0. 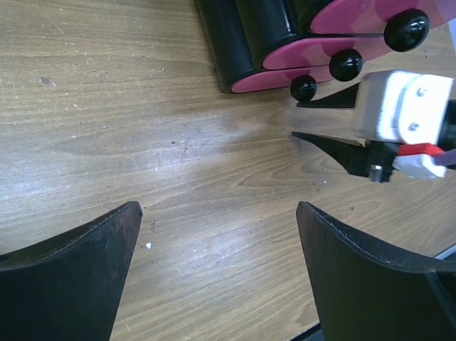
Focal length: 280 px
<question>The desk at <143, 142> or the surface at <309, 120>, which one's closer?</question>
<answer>the desk at <143, 142></answer>
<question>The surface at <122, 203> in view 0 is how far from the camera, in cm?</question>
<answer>24.9 centimeters</answer>
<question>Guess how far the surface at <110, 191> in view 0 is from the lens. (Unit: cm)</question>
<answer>24.6 centimeters</answer>
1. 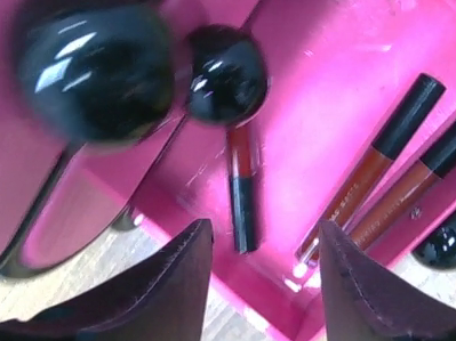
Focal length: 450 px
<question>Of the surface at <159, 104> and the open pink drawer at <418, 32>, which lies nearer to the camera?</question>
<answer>the surface at <159, 104></answer>
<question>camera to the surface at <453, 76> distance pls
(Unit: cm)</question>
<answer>18.6 centimeters</answer>
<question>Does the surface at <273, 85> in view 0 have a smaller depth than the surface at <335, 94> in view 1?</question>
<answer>nope</answer>
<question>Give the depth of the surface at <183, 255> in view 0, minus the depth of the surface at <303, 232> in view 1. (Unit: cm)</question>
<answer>4.7 centimeters</answer>
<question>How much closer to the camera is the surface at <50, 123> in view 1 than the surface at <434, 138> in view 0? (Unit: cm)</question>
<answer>9.7 centimeters</answer>
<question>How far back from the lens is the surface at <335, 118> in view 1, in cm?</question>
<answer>20.6 centimeters</answer>
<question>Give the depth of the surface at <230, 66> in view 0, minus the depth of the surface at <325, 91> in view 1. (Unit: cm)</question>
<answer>6.2 centimeters</answer>
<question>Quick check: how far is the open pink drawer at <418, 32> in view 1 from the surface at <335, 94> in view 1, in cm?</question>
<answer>4.5 centimeters</answer>
